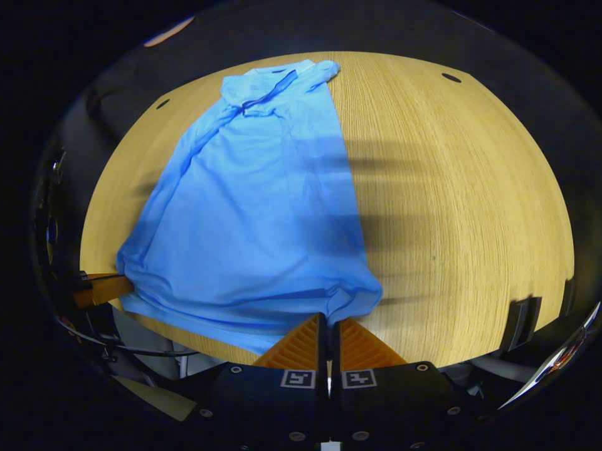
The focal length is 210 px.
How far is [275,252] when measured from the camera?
0.171 metres

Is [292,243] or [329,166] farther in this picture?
[329,166]

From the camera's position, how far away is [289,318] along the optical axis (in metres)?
0.150

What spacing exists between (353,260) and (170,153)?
0.330 metres

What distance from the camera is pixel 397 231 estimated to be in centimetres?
16.4

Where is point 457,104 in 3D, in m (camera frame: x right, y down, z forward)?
(0.271, -0.258, 0.212)

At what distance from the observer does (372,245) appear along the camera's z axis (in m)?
0.165

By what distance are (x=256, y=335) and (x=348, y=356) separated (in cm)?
9.9

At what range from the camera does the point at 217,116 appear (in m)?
0.243

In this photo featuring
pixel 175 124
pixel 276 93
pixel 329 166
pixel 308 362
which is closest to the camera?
pixel 308 362

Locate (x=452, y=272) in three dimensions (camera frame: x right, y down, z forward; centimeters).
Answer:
(13.8, 4.9, 14.1)

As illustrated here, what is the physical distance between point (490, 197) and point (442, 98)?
237 millimetres

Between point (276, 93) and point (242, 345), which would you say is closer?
point (242, 345)

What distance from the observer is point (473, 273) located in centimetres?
13.5

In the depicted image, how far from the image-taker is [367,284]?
145 mm

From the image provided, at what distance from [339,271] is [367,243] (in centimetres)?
3.8

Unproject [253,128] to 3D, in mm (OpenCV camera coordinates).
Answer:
(-66, -144, 232)

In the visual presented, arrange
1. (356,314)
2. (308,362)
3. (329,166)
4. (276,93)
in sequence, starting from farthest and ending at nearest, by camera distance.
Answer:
(276,93) → (329,166) → (356,314) → (308,362)

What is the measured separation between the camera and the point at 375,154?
0.640 feet

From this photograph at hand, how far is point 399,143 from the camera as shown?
0.196 m

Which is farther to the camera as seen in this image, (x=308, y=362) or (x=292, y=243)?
(x=292, y=243)

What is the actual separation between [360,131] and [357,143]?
0.082ft

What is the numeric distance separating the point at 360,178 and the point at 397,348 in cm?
18.7
